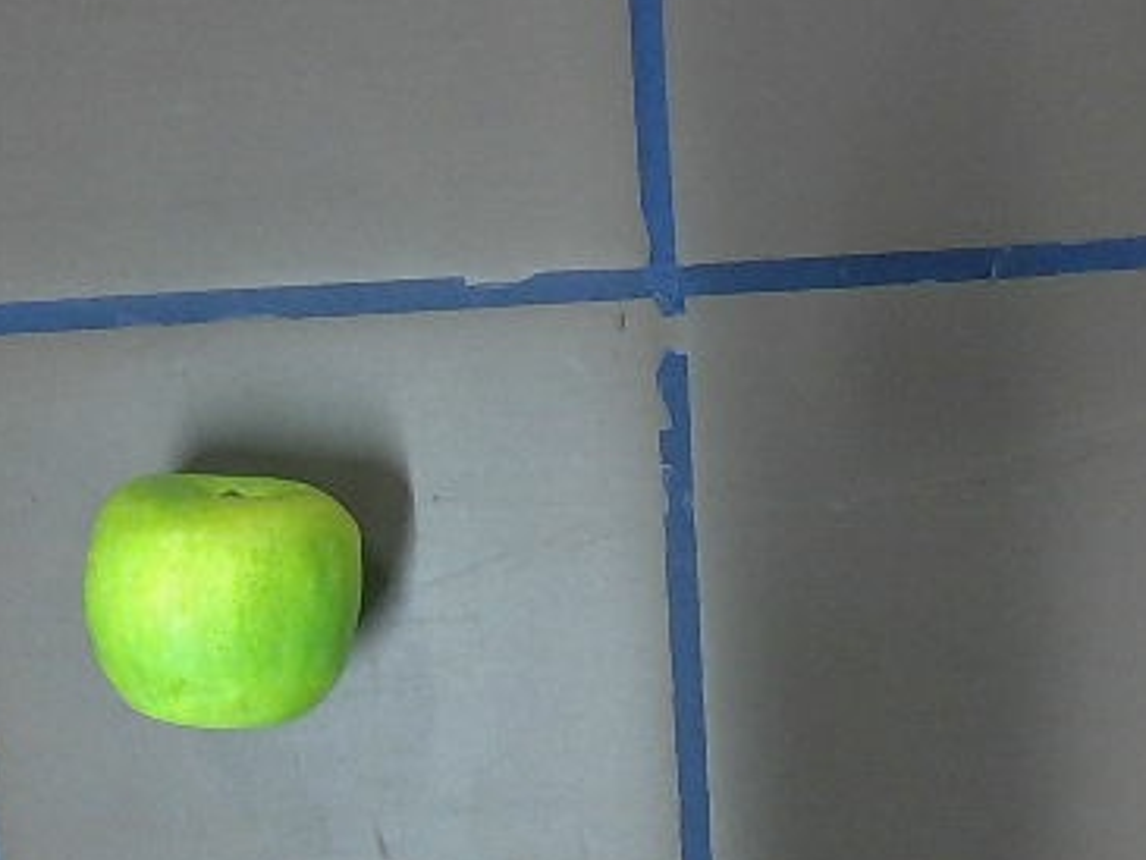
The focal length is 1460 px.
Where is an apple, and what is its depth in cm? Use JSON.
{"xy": [218, 579], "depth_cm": 39.8}
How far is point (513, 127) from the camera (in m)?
0.449
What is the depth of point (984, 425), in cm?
45.9
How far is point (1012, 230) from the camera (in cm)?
45.0
